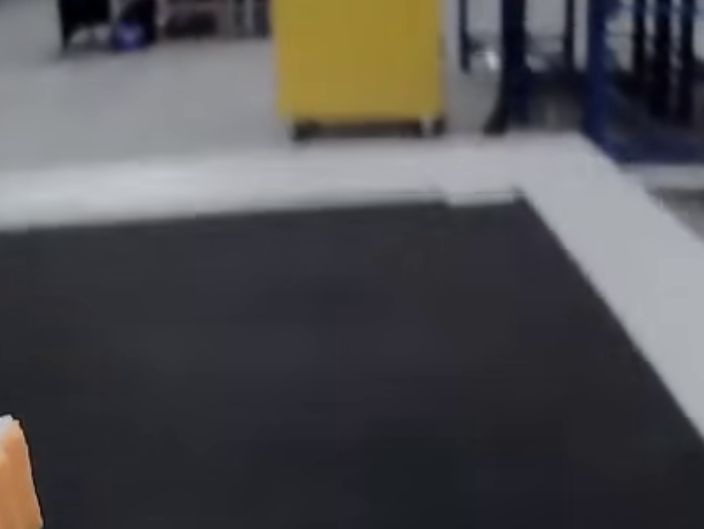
| camera range to the spot at pixel x=397, y=196 (centimetres) | 92.8 |
| greater camera distance (the spot at pixel x=655, y=287, the spot at pixel x=179, y=453) | spot at pixel x=655, y=287 |
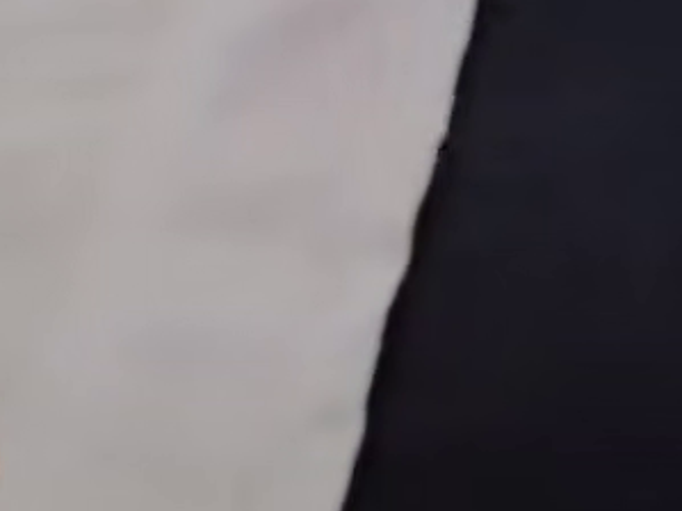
| camera range to the spot at pixel x=413, y=503 (centimetres) | 24.8 |
| greater camera distance (the spot at pixel x=639, y=318, the spot at pixel x=674, y=10) | spot at pixel x=674, y=10 |
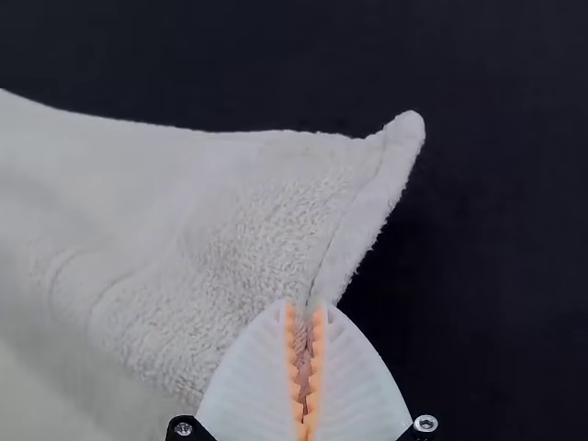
| camera range to the spot at pixel x=5, y=145 (centimetres) | 26.1 |
| greater camera distance (the spot at pixel x=581, y=42, the spot at pixel x=163, y=383) | spot at pixel x=581, y=42 |
